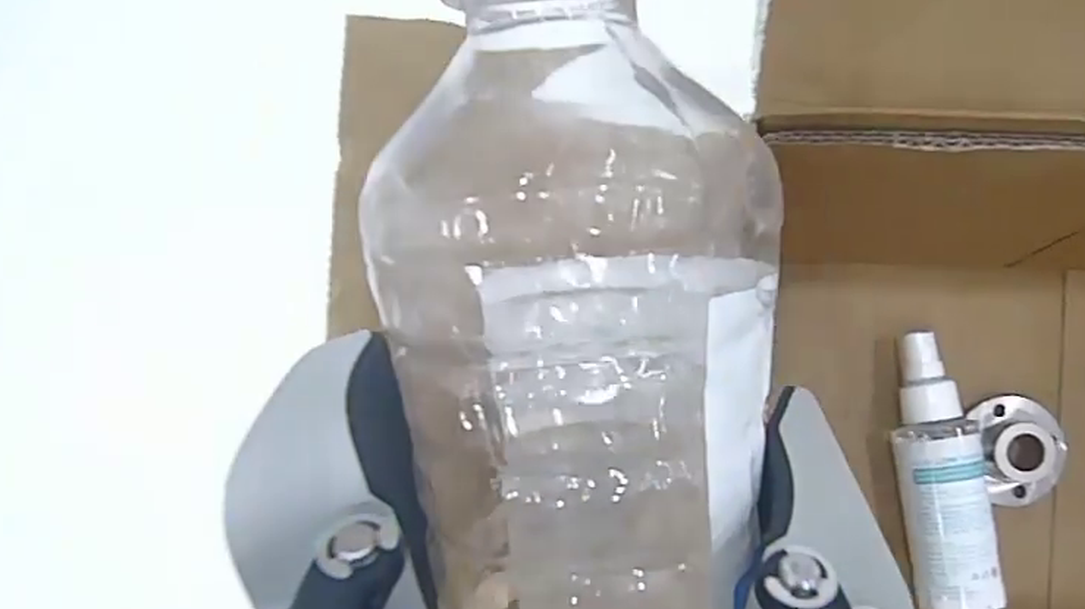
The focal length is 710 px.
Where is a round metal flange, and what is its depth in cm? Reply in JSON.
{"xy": [1021, 436], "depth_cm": 34.2}
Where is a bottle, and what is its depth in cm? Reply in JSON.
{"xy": [571, 220], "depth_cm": 9.1}
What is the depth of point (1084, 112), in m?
0.206
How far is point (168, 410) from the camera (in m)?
0.395
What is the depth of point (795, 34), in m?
0.195
